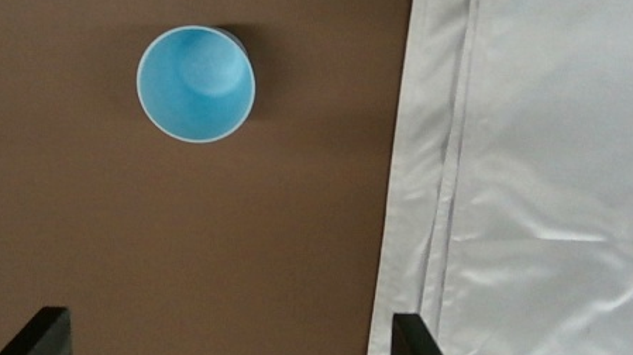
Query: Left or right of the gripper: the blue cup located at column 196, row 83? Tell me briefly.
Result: Left, no doubt.
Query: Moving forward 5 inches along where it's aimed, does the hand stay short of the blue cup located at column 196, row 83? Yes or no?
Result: yes
